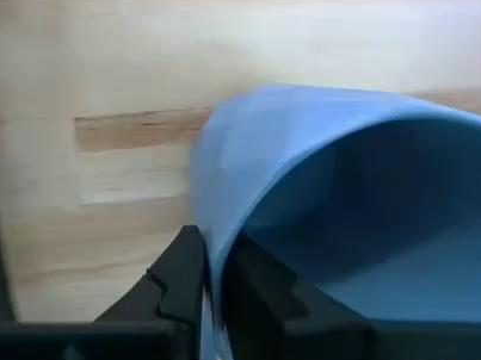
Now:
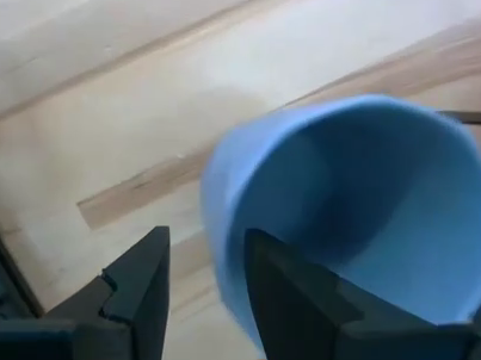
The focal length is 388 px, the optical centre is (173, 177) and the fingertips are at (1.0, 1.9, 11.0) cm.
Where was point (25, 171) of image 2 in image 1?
[29, 60]
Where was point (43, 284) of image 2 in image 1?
[6, 189]
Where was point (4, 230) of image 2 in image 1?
out of view
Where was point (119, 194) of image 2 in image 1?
[122, 126]
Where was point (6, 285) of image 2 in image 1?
out of view
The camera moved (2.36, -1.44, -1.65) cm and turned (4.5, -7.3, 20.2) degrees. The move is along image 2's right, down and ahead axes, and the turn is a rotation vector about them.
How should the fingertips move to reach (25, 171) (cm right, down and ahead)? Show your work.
In image 1: (29, 60)
Lens distortion: small
With the camera's turn undone = (29, 60) rotated by (-4.5, 7.3, -20.2) degrees = (60, 141)
Parallax in x = 60 - 25 = 35 px
Pixels from centre = 60 - 173 = -113 px
Depth = (focal length * move right - pixels from centre * move ahead) / parallax = (388 * 2.36 - (-113) * (-1.65)) / 35 = (915.68 - 186.45) / 35 = 729.23 / 35 = 20.8 cm
Right of the camera = (x - centre x) * depth / focal length = (25 - 173) * 20.8 / 388 = -7.9 cm
Down from the camera = (y - centre y) * depth / focal length = (171 - 177) * 20.8 / 388 = -0.3 cm
From the fingertips = (right, down, depth) - fingertips = (-7.9, -0.3, 20.8) - (1.0, 1.9, 11.0) = (-8.9, -2.2, 9.8) cm
Between the fingers? no
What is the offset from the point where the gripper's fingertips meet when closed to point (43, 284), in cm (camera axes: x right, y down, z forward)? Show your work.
In image 1: (6, 189)
Lens distortion: small
With the camera's turn undone = (6, 189) rotated by (-4.5, 7.3, -20.2) degrees = (78, 265)
Parallax in x = 78 - 43 = 35 px
Pixels from centre = 78 - 173 = -95 px
Depth = (focal length * move right - pixels from centre * move ahead) / parallax = (388 * 2.36 - (-95) * (-1.65)) / 35 = (915.68 - 156.75) / 35 = 758.93 / 35 = 21.7 cm
Right of the camera = (x - centre x) * depth / focal length = (43 - 173) * 21.7 / 388 = -7.3 cm
Down from the camera = (y - centre y) * depth / focal length = (284 - 177) * 21.7 / 388 = 6.0 cm
From the fingertips = (right, down, depth) - fingertips = (-7.3, 6.0, 21.7) - (1.0, 1.9, 11.0) = (-8.3, 4.1, 10.7) cm
Between the fingers? no
